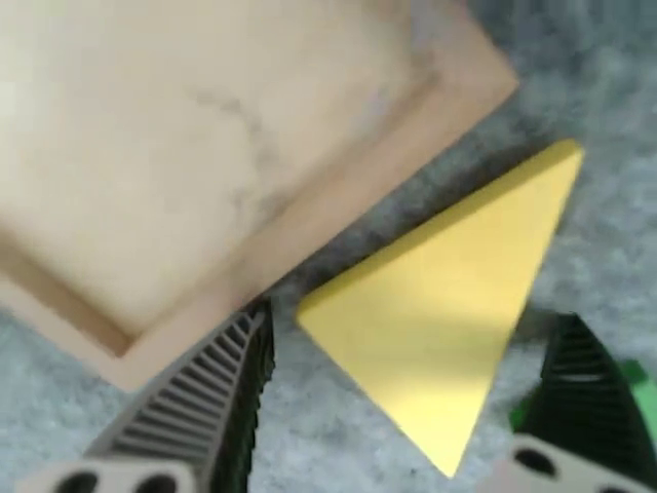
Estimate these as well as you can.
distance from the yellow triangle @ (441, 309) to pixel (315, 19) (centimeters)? ~6.8 centimeters
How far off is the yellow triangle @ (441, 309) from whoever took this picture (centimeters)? It's roughly 11.0 centimeters from the lens.
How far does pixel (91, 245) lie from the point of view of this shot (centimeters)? Estimated at 11.2 centimeters.
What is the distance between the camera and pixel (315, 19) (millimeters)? Roughly 84 millimeters.
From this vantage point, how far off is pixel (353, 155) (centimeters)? Estimated at 9.6 centimeters.
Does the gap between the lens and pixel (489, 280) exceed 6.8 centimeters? yes
